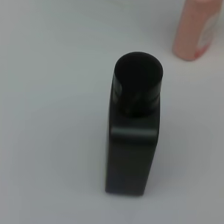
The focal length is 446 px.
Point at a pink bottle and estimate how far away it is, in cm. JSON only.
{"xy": [201, 10], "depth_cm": 40.3}
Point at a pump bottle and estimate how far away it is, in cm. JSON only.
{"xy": [134, 132], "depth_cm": 29.3}
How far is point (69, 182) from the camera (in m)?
0.386
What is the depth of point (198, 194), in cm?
38.0
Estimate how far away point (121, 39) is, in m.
0.490
